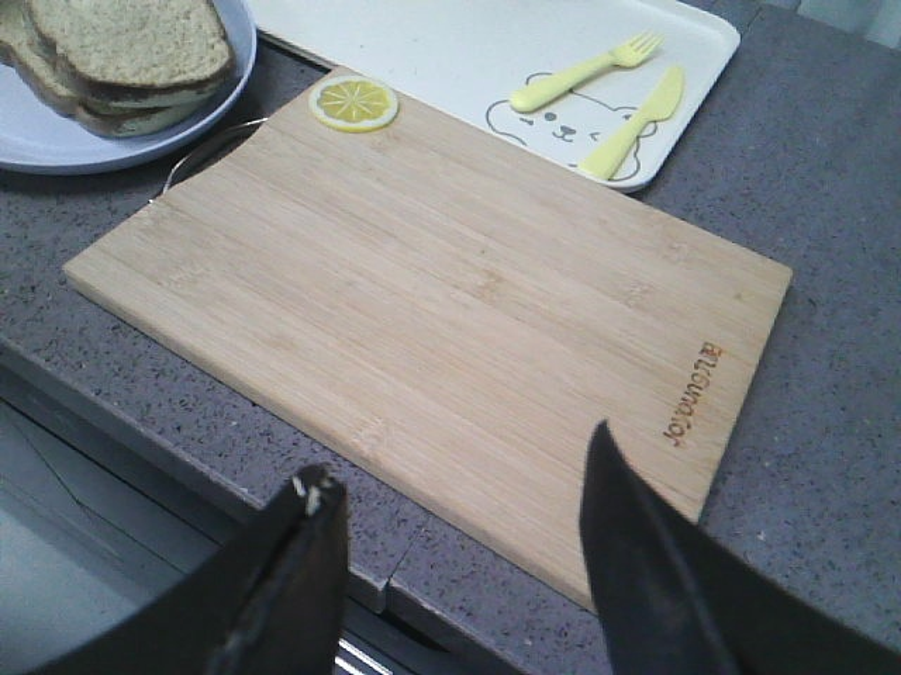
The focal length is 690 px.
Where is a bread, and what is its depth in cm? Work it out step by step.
Pixel: (123, 52)
Edge pixels: (41, 54), (232, 54)
Apparent size = 232 - 41 = 191 px
Real size ≈ 11.6 cm
Depth = focal length * real size / apparent size = 690 * 11.6 / 191 = 41.9 cm
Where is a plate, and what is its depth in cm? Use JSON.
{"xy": [42, 141], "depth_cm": 43.6}
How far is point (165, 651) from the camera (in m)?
0.065
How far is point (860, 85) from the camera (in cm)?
58.0
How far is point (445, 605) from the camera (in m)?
0.291
